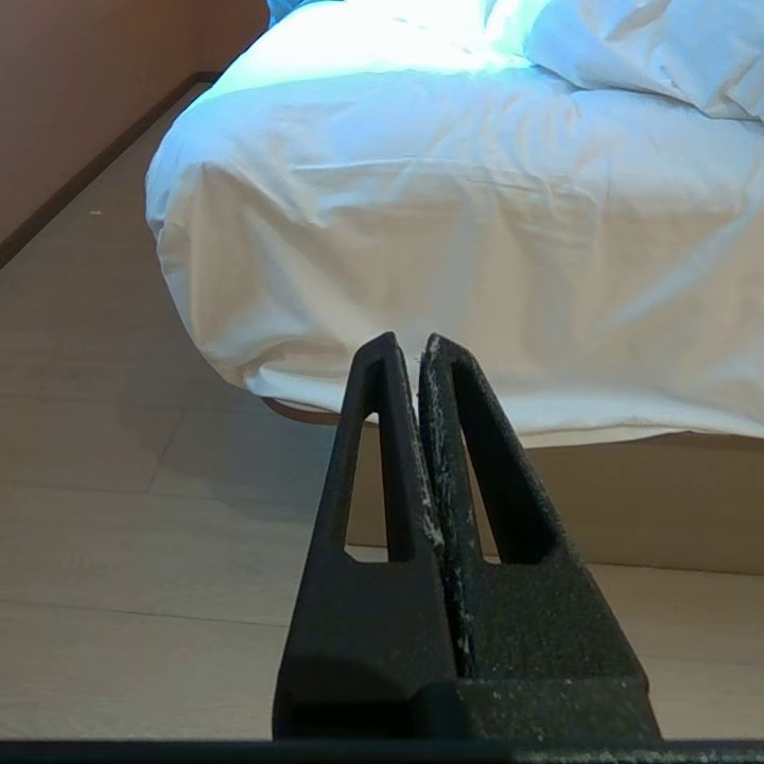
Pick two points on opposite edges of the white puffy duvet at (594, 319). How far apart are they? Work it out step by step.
Actual size ~ 32.8 cm
Opposite edges: (573, 442), (634, 92)
Size in pixels = sqrt((634 - 573)**2 + (442 - 92)**2) = 355 px
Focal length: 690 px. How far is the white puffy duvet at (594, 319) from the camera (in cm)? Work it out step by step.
Depth = focal length * actual size / size in pixels = 690 * 32.8 / 355 = 63.8 cm
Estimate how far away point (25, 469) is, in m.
1.073
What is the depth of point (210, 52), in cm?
272.9
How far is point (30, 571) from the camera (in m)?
0.927
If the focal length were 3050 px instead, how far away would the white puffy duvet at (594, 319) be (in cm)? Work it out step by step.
Depth = focal length * actual size / size in pixels = 3050 * 32.8 / 355 = 281.8 cm
